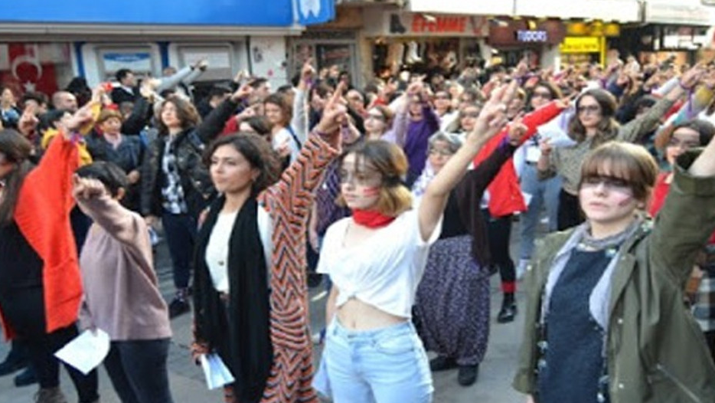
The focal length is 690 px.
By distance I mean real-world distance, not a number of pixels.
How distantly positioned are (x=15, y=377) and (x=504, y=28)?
15.8 metres

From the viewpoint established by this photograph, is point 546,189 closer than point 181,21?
Yes

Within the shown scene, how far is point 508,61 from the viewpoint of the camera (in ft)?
63.8

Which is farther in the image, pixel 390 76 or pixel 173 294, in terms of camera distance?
pixel 390 76

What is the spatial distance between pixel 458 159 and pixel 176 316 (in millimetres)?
4517

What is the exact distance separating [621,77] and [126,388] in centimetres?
818

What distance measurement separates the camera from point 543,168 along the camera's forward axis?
6.25m

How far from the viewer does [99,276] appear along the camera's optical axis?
3472mm

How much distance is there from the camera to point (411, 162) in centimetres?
675

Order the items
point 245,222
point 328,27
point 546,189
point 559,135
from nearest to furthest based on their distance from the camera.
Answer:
point 245,222
point 559,135
point 546,189
point 328,27

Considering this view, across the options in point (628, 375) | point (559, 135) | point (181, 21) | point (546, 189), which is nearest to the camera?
point (628, 375)

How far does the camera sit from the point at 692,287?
350 centimetres

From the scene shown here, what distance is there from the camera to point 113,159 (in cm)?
709

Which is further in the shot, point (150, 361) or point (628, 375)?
point (150, 361)

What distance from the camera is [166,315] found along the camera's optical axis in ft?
11.7

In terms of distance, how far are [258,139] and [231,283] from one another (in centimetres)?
73

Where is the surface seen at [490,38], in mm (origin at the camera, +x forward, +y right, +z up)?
(18254, 3495, 4271)

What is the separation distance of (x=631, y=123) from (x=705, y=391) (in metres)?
3.58

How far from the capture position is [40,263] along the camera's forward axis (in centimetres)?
411

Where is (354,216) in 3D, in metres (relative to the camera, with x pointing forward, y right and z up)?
(2.92, -0.01, -0.06)

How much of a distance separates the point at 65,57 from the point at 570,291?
1084 cm

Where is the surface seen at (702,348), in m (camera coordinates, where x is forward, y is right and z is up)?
(2.05, 1.04, -0.45)

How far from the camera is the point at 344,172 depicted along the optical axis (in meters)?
2.89
